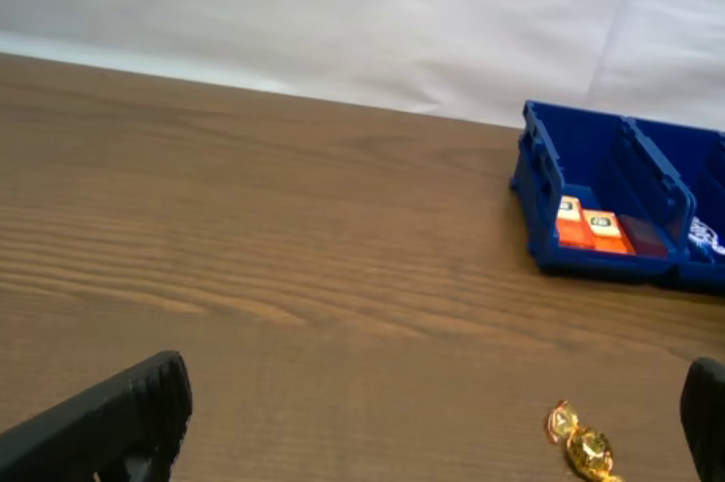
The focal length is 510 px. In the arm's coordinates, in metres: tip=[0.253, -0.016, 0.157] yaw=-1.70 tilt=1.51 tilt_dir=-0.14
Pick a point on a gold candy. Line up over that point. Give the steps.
Gold candy: pixel (588, 448)
Where the gripper would land: below the picture
Offset right in the picture: about 0.105 m
Offset up in the picture: about 0.101 m
Picture right, in the arm's axes = (cos(yaw), sin(yaw)) = (cos(-1.70), sin(-1.70)) = (-0.129, -0.992)
Picture up, in the arm's axes = (-sin(yaw), cos(yaw)) = (0.992, -0.129)
Move = offset right * picture right + offset up * picture up = 0.105 * (-0.129, -0.992) + 0.101 * (0.992, -0.129) = (0.087, -0.117) m
Goal = tip + move = (0.253, -0.016) + (0.087, -0.117) = (0.340, -0.133) m
Length of the move = sqrt(0.087^2 + (-0.117)^2) = 0.146 m
Lined up before moving (within 0.02 m)? 0.146 >= 0.02, so no
